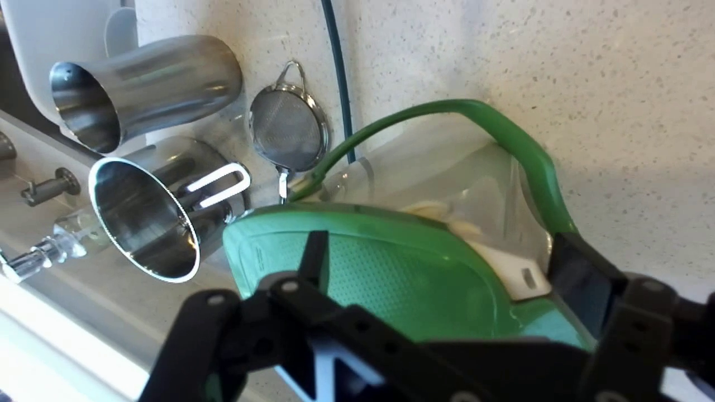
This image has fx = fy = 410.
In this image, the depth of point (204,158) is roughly 20.7 inches.
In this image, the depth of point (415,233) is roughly 6.6 inches.
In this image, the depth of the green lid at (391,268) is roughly 6.8 inches.
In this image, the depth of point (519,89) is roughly 13.8 inches.
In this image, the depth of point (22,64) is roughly 27.0 inches.
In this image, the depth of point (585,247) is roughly 5.6 inches.
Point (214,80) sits 17.2 inches from the camera.
